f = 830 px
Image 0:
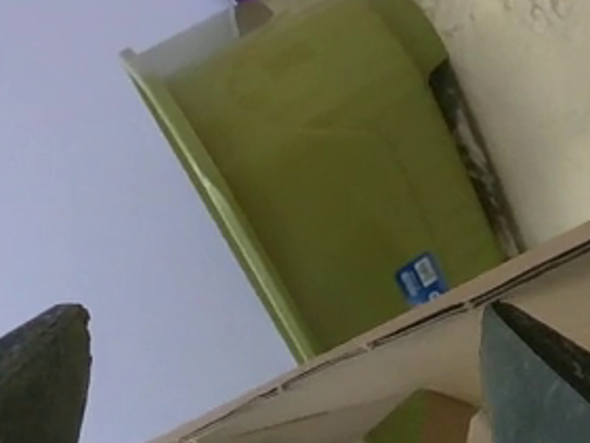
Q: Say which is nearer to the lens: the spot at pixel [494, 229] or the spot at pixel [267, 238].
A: The spot at pixel [267, 238] is closer.
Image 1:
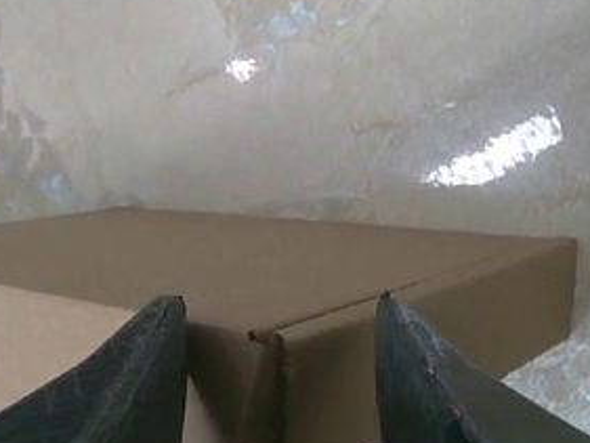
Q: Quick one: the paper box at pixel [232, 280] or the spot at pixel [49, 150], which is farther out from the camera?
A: Farther: the spot at pixel [49, 150]
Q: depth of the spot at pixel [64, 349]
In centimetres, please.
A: Approximately 17.4 cm.
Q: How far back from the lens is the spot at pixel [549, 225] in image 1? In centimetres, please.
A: I'd say 24.3 cm.
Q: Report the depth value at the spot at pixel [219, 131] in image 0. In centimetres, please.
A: Approximately 46.7 cm.
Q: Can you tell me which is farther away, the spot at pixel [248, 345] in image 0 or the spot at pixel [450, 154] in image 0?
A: It's the spot at pixel [248, 345] in image 0.
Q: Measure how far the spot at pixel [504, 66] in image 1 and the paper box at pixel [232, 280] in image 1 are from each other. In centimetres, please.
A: Close to 11.3 cm.
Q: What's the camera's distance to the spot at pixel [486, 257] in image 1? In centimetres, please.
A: 21.1 cm or so.
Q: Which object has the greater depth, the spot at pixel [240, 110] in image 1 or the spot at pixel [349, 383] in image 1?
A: That's the spot at pixel [240, 110] in image 1.
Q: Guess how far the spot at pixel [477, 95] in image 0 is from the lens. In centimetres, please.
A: About 49.7 cm.
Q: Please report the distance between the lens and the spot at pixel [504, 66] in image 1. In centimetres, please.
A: Roughly 24.6 cm from the viewpoint.
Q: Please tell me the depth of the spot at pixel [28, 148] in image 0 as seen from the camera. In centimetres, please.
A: Its depth is about 82.3 cm.
